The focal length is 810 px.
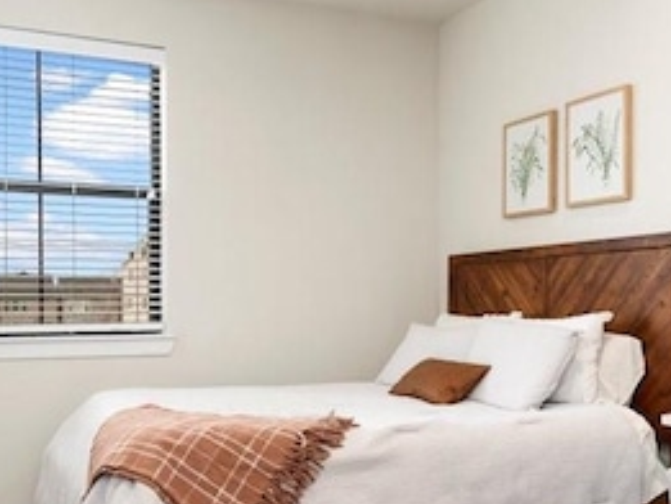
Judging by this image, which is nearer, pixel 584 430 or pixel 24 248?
pixel 584 430

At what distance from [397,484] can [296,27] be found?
2.97m

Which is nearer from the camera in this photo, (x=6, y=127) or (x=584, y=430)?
(x=584, y=430)

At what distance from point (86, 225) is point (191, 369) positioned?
95 centimetres

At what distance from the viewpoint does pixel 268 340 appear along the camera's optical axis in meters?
4.61

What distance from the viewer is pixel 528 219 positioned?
4.33m

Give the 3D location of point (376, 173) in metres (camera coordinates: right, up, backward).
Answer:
(0.25, 0.47, -4.98)

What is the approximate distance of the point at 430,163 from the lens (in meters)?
5.15

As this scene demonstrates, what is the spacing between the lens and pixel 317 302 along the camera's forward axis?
476cm

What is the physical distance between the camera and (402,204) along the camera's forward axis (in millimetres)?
5047

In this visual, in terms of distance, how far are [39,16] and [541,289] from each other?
9.46 feet

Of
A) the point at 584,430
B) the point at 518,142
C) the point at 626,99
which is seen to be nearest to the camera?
the point at 584,430

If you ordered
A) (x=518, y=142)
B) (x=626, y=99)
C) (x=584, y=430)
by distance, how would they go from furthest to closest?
(x=518, y=142) > (x=626, y=99) > (x=584, y=430)

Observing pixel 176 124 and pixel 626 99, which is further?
pixel 176 124

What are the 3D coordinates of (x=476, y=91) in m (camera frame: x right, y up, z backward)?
(0.83, 0.93, -4.80)

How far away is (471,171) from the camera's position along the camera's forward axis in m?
4.83

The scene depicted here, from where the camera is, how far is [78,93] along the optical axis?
4.32 metres

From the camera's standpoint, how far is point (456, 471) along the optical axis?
112 inches

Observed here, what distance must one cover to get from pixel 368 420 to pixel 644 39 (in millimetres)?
2108

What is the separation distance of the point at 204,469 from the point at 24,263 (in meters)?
2.14

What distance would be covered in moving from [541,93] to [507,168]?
436 millimetres

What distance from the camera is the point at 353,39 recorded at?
16.3 ft

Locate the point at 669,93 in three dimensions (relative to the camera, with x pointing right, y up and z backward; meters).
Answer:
(1.44, 0.67, -3.54)
